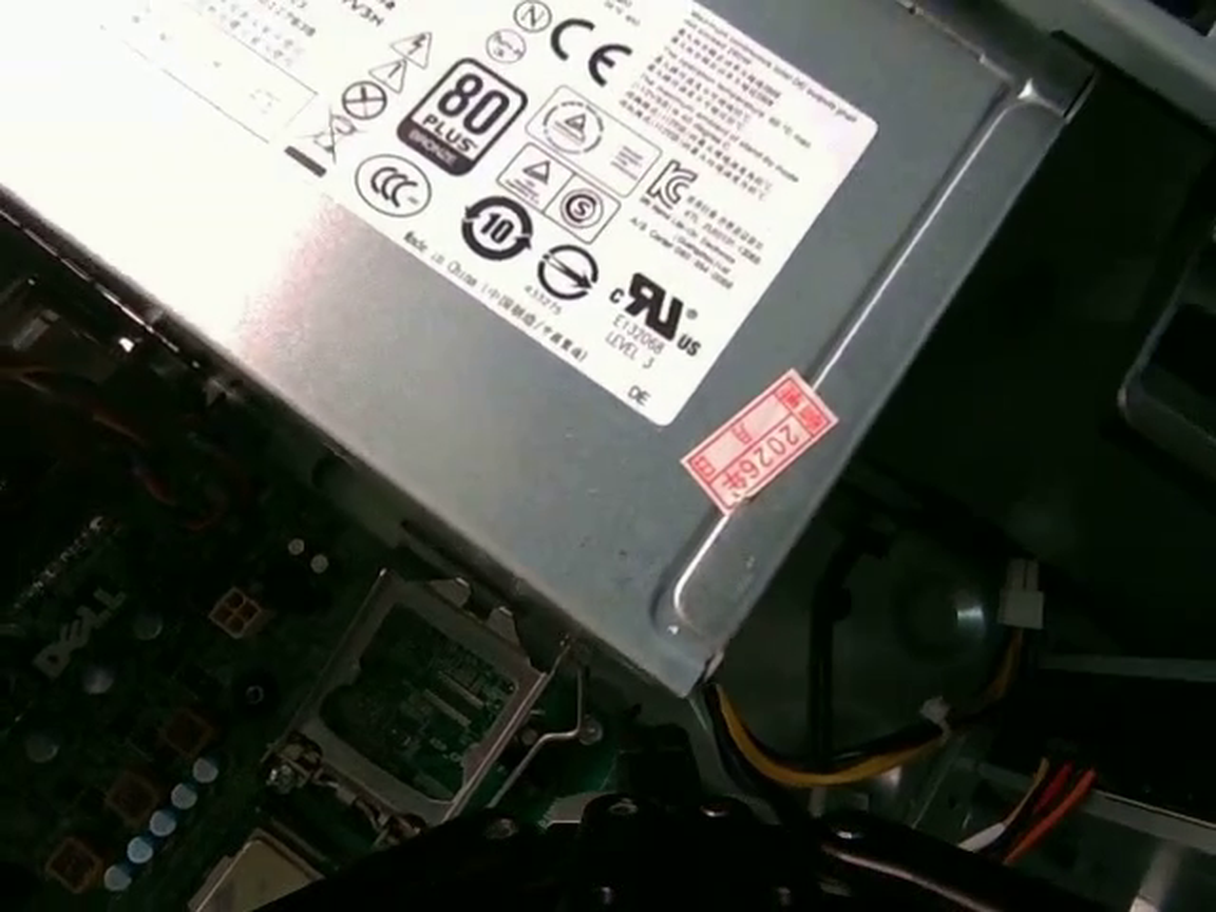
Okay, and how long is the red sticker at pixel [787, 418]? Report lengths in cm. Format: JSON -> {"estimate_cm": 1.5}
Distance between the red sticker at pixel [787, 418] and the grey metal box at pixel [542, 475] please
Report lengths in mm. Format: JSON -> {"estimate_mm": 24}
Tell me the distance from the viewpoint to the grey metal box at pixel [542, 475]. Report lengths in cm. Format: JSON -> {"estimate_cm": 6.9}
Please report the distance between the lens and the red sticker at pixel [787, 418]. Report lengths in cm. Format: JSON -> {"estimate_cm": 7.3}
